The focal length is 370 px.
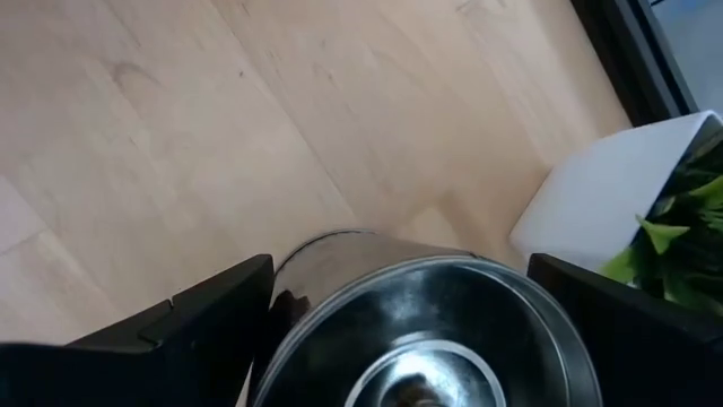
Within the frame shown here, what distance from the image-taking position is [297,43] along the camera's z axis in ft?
0.483

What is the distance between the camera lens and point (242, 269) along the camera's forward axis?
0.094 meters

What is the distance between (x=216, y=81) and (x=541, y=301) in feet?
0.432

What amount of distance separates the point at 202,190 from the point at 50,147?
5.1 centimetres

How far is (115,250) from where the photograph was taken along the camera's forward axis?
0.132 metres

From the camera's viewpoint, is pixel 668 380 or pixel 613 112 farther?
pixel 613 112

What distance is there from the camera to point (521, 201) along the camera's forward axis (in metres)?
0.182

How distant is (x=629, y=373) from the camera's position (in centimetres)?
7.1

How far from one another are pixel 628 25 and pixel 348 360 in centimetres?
20.2

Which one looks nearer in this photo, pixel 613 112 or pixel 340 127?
pixel 340 127

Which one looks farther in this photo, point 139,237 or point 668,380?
point 139,237

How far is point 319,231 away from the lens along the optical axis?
153 mm

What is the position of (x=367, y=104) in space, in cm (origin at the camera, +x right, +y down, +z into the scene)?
(0.1, -4.4, 15.7)

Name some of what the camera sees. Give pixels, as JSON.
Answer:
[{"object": "white pot", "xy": [611, 193]}]

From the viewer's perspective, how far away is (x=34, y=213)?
124 millimetres

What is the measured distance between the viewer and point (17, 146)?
0.122 m

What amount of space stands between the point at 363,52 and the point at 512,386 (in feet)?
0.437

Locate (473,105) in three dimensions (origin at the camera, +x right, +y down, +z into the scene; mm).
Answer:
(52, -48, 172)
